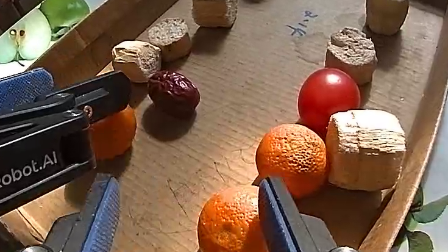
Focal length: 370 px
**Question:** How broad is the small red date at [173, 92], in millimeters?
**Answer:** Best guess: 30 millimeters.

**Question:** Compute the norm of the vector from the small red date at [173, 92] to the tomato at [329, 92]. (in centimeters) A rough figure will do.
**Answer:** My estimate is 8 centimeters.

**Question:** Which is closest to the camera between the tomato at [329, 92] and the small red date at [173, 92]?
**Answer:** The tomato.

